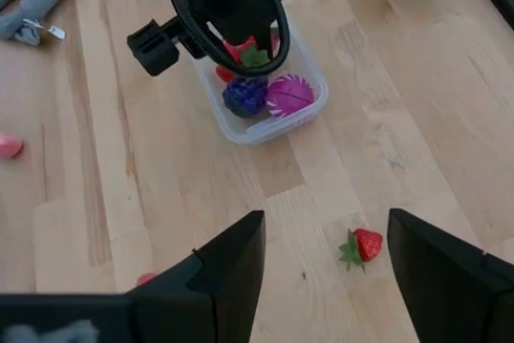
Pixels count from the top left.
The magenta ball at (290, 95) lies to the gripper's left.
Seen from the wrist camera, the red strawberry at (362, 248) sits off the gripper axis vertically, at 130 millimeters down.
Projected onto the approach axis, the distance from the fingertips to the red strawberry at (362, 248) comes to 179 millimeters.
